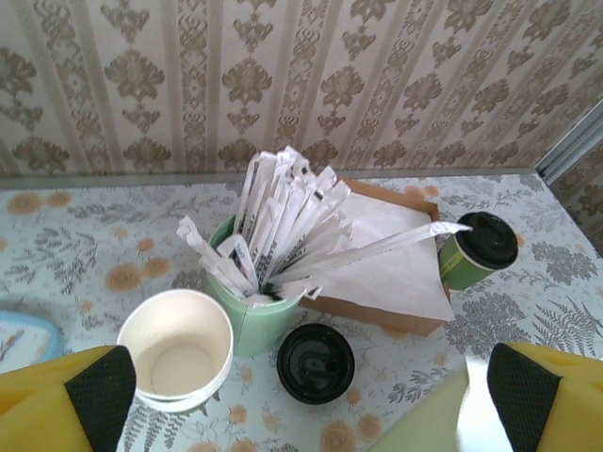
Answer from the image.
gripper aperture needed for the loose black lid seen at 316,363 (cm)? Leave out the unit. 9.1
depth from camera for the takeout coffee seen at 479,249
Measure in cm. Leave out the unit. 47.4
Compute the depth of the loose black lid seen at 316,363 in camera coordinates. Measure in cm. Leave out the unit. 44.1
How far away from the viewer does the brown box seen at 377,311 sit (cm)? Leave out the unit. 46.5
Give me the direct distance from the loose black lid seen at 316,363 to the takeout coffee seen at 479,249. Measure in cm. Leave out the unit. 25.4
